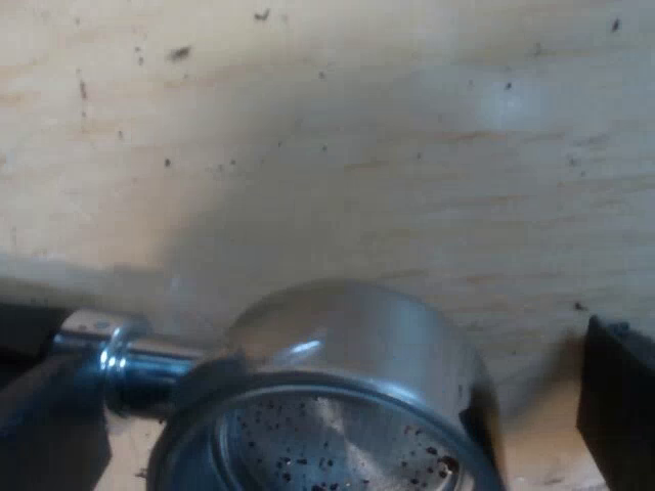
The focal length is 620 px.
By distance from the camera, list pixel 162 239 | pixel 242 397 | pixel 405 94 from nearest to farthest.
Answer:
pixel 242 397
pixel 405 94
pixel 162 239

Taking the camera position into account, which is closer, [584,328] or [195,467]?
[195,467]

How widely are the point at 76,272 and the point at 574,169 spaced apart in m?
0.11

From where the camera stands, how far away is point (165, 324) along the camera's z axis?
14.1cm

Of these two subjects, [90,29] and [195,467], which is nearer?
[195,467]

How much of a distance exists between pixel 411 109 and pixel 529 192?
0.03 meters

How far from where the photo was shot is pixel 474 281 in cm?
12.1

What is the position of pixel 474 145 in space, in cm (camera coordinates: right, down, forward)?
(2.5, -2.0, 11.3)

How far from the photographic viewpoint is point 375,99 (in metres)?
0.11

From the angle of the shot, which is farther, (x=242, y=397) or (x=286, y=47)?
(x=286, y=47)

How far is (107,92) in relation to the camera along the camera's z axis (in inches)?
4.94

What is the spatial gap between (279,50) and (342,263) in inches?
1.67

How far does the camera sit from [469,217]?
0.12 metres

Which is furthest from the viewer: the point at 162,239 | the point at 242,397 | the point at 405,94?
the point at 162,239

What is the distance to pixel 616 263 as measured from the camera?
0.11 metres

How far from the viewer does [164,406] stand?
0.11m

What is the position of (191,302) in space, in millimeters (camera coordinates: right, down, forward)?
(-32, 10, 138)

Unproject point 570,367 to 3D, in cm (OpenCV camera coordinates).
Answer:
(4.6, 2.2, 12.3)

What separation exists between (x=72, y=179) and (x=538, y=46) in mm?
96

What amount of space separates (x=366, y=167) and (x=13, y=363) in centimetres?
7.8

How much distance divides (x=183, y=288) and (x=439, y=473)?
6.7 cm

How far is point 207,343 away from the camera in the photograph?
0.459 ft

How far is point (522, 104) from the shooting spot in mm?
108
